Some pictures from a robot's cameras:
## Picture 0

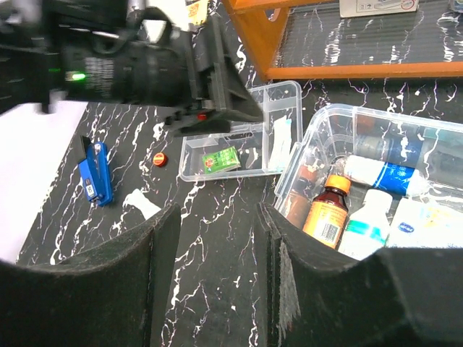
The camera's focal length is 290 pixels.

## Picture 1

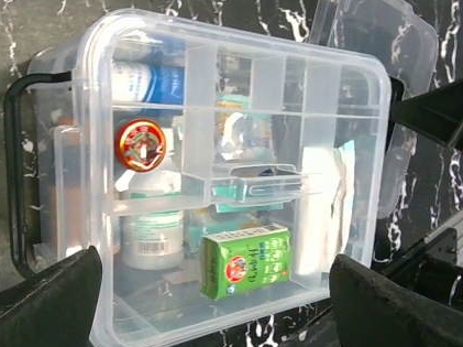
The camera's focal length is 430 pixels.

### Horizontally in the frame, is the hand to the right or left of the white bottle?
right

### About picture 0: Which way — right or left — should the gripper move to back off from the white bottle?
left

